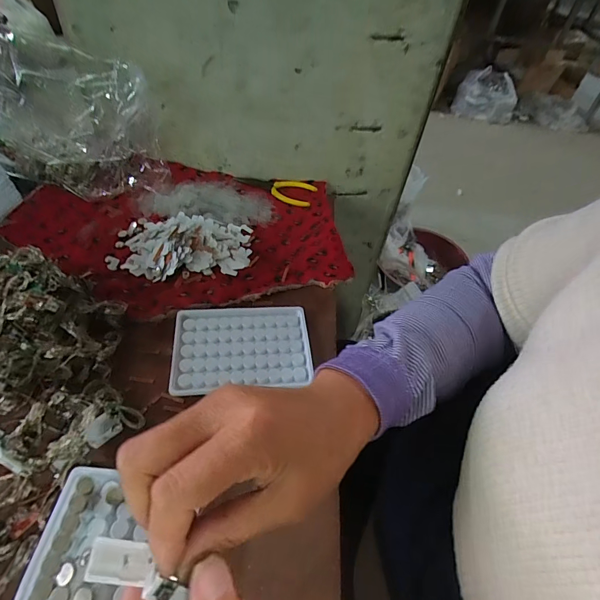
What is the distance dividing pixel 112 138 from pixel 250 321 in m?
0.295

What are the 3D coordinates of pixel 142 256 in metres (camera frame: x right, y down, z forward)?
(-0.179, -0.050, 0.438)

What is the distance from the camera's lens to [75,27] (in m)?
0.453

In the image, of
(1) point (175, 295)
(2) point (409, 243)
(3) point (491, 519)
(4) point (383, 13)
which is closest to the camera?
(3) point (491, 519)

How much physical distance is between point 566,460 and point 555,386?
0.129 ft

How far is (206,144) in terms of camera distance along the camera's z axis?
21.60 inches

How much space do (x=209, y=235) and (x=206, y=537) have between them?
343mm

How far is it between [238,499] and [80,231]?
409mm

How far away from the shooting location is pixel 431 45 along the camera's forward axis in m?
0.494

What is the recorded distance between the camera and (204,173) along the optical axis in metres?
0.577

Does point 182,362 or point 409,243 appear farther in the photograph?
point 409,243

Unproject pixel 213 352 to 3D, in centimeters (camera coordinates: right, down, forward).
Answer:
(-8.3, 5.1, 37.1)

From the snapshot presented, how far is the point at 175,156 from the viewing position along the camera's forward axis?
56.6 centimetres

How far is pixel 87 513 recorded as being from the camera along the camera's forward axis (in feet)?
0.869

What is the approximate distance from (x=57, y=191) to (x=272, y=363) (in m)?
0.380

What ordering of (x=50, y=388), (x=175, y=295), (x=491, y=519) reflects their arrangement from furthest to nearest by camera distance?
1. (x=175, y=295)
2. (x=50, y=388)
3. (x=491, y=519)

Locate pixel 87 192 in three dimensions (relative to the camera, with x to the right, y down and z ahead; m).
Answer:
(-0.284, -0.143, 0.514)

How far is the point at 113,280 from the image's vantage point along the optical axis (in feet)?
1.361

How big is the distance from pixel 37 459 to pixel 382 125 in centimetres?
52.4

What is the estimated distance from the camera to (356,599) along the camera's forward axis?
1.214 feet

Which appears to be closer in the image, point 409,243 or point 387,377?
point 387,377

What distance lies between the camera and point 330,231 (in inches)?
20.20

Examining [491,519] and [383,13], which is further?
[383,13]
